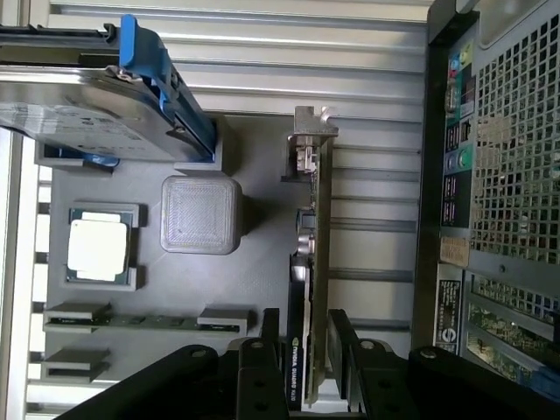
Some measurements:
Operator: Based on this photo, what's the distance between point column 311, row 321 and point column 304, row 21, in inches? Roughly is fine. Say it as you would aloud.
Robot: Nine inches.
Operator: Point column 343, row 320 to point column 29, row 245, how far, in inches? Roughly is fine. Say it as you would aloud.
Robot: Ten inches.
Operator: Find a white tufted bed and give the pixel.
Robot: Not visible.
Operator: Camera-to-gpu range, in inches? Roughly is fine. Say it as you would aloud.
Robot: Eight inches.
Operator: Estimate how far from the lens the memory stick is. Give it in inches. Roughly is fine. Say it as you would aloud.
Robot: Ten inches.
